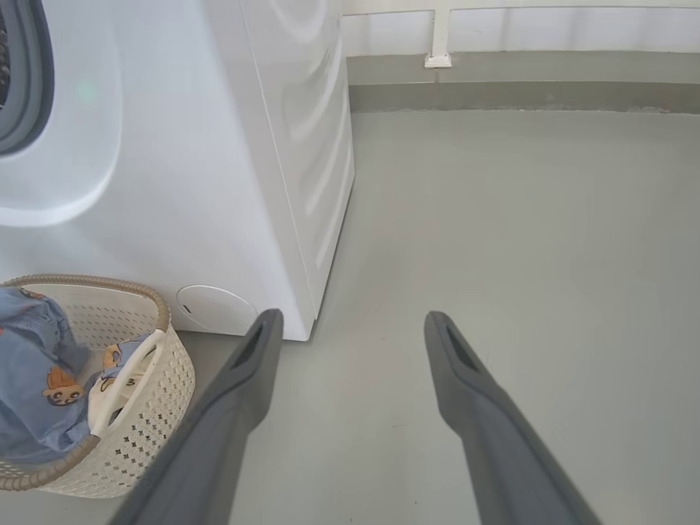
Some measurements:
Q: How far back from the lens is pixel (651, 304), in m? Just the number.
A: 0.460
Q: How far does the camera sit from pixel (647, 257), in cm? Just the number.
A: 51.1
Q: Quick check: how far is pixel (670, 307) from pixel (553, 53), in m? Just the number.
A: 0.740
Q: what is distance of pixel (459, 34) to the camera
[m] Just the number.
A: 0.889
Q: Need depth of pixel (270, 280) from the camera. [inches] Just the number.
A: 14.5
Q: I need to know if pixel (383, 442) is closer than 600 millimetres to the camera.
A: yes
